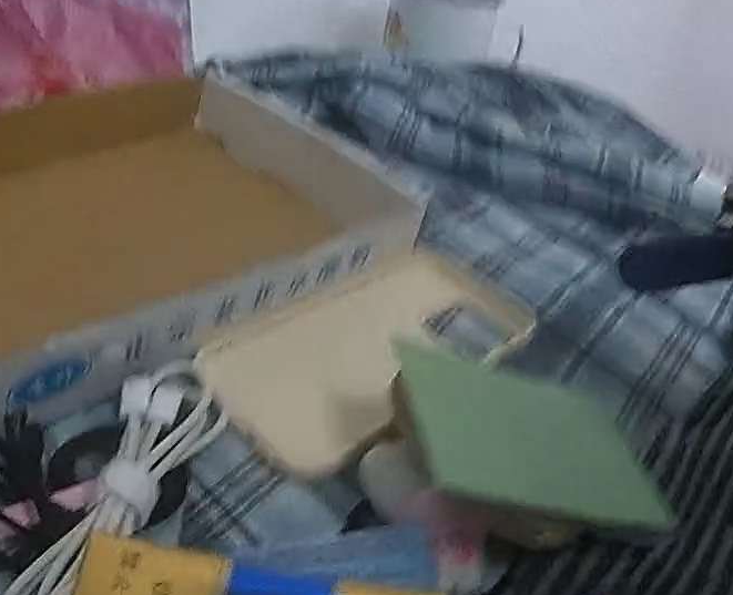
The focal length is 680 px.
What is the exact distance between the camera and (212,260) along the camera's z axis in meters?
0.310

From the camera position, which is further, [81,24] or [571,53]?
[571,53]

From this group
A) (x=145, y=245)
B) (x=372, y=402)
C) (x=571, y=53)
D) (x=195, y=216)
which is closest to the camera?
(x=372, y=402)

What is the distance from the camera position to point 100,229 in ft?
1.023

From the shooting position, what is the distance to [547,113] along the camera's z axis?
554 millimetres

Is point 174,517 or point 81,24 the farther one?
point 81,24

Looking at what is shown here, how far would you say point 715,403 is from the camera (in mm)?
287

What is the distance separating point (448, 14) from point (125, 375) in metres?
0.444

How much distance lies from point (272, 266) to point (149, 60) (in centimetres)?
24.4

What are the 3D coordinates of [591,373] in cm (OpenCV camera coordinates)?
(10.4, 3.2, 30.2)

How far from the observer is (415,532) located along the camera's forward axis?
18.4 cm

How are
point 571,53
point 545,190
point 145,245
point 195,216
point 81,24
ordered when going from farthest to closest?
1. point 571,53
2. point 545,190
3. point 81,24
4. point 195,216
5. point 145,245

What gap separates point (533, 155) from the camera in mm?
452

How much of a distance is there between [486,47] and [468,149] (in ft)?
0.618

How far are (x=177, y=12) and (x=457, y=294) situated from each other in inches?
10.58

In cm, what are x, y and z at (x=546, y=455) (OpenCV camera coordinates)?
(5.6, 4.7, 20.0)

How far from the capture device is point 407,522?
7.70 inches

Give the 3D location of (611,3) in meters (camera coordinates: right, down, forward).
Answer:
(0.399, -0.478, 0.975)

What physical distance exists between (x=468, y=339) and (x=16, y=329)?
19.3 centimetres

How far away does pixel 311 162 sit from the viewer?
0.363 m

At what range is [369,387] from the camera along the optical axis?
0.264 meters

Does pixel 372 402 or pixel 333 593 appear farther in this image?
pixel 372 402

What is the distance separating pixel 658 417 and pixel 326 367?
0.498 feet
